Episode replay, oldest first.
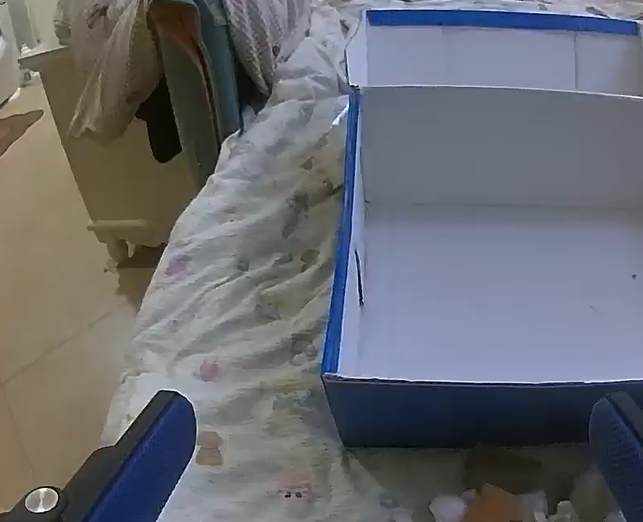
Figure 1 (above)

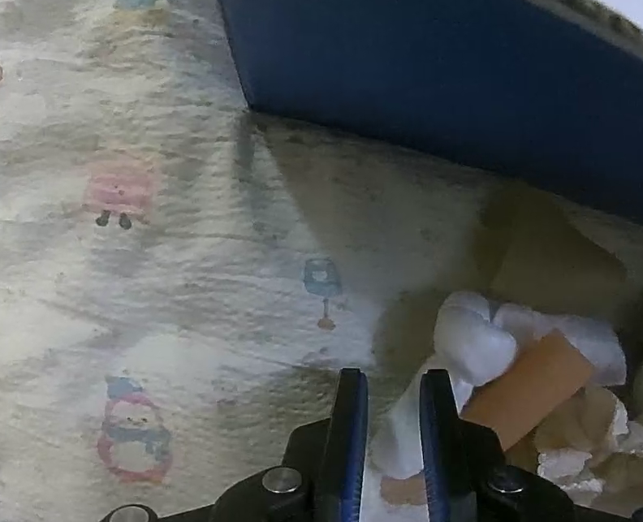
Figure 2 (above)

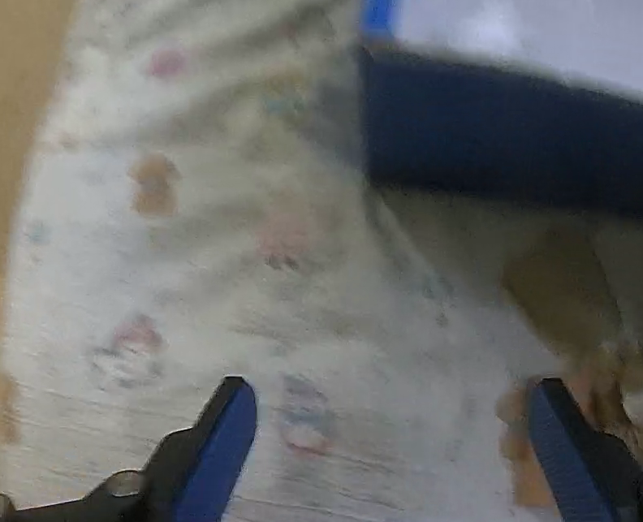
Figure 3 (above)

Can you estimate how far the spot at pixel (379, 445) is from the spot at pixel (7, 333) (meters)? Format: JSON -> {"estimate_m": 0.159}
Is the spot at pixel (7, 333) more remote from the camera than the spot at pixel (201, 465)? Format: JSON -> {"estimate": true}
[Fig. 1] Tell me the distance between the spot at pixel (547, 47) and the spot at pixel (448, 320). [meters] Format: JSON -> {"estimate_m": 0.373}
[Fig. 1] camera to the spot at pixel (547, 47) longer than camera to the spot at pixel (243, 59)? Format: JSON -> {"estimate": false}
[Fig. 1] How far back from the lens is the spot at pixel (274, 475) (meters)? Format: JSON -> {"estimate_m": 0.295}
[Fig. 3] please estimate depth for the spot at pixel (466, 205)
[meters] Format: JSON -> {"estimate_m": 0.192}
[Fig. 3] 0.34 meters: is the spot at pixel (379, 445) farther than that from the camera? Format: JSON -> {"estimate": false}
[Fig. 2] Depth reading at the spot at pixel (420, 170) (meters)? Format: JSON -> {"estimate_m": 0.142}
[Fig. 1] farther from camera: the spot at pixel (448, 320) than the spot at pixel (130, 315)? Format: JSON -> {"estimate": false}
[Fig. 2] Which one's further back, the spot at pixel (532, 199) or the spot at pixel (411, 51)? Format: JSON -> {"estimate": "spot at pixel (532, 199)"}
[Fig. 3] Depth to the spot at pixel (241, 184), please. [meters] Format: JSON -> {"estimate_m": 0.200}
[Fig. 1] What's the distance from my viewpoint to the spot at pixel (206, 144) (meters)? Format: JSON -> {"estimate_m": 0.659}
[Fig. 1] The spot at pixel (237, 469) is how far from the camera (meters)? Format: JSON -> {"estimate_m": 0.300}
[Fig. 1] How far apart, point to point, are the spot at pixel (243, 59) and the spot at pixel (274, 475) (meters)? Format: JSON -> {"estimate_m": 0.526}
